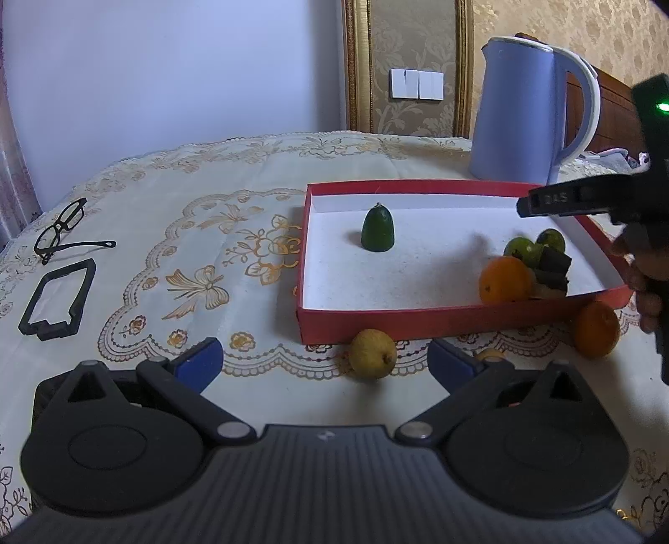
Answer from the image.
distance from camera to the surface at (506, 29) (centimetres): 70.6
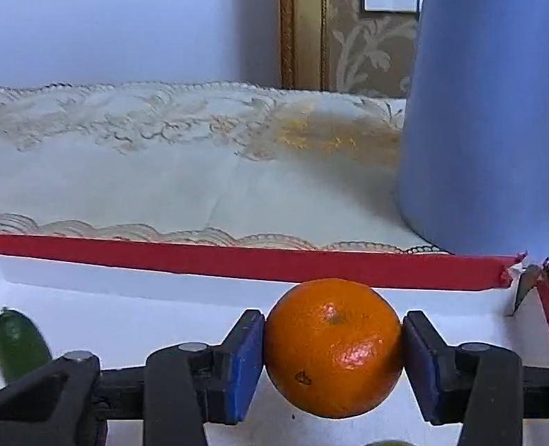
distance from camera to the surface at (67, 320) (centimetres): 27.1
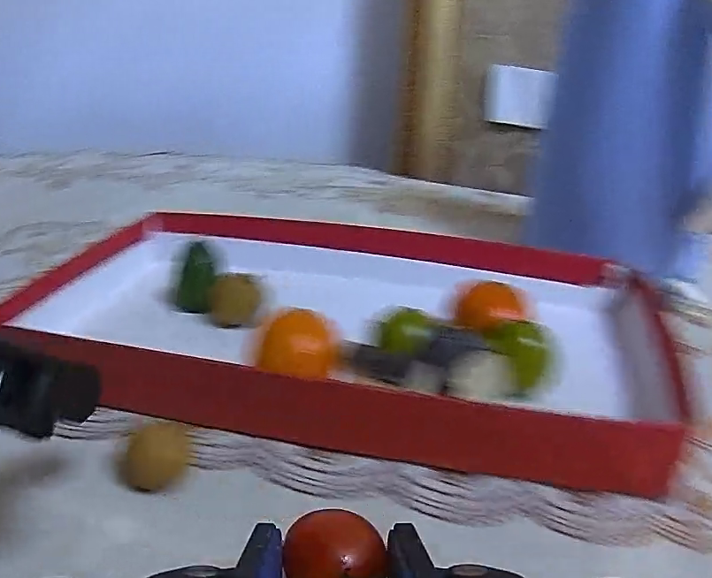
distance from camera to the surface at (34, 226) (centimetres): 52.4
